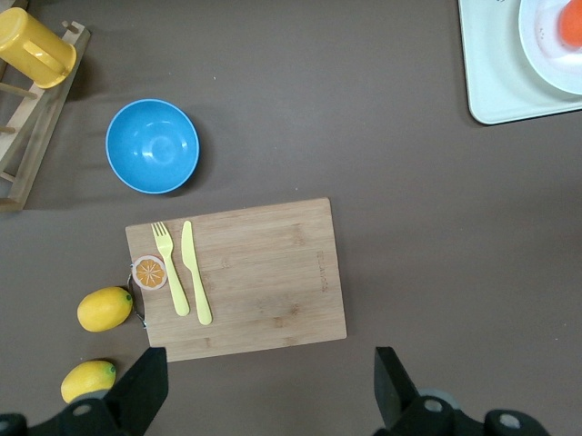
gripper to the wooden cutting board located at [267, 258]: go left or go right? left
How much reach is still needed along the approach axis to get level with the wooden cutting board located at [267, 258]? 15.8 in
